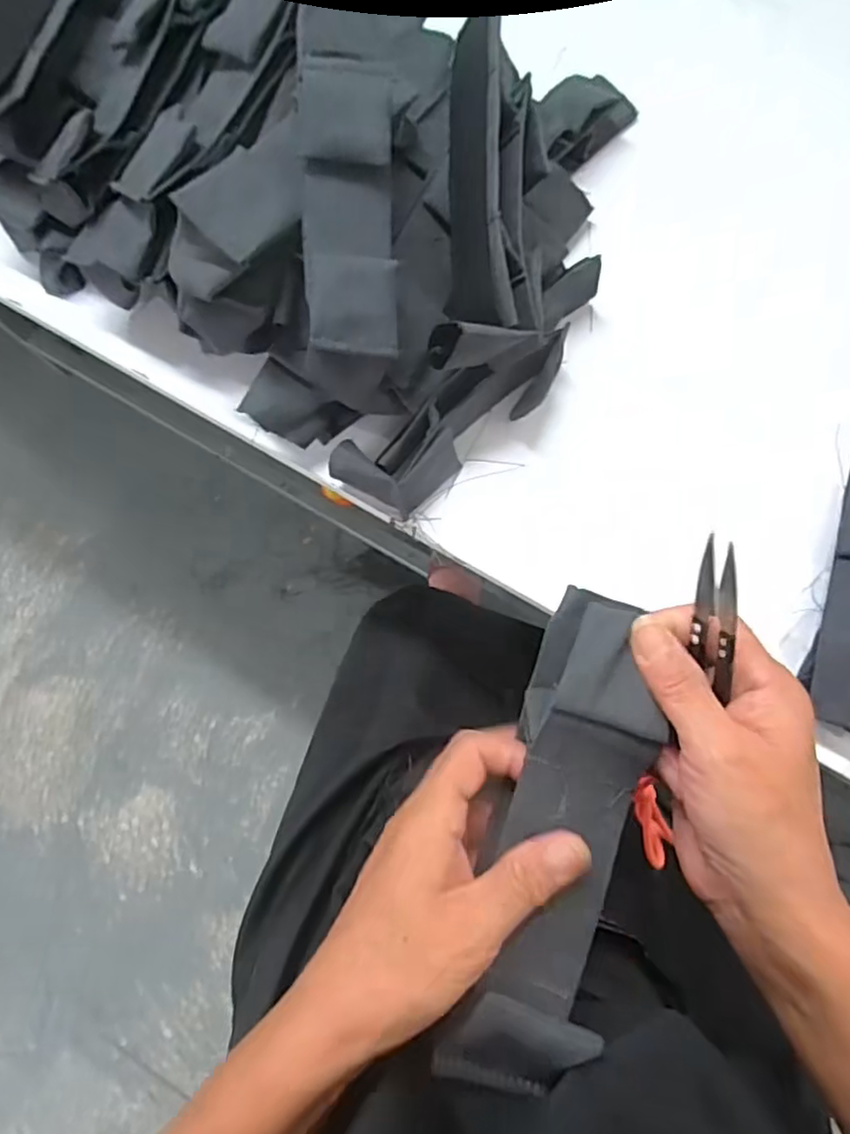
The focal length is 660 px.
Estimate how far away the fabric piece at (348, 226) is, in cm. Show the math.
Opposite edges: (344, 60), (351, 355)
True size ≈ 15.3 cm
Apparent size = √((351 - 344)² + (355 - 60)²) = 295 px
Depth = focal length × true size / apparent size = 660 × 15.3 / 295 = 34.2 cm
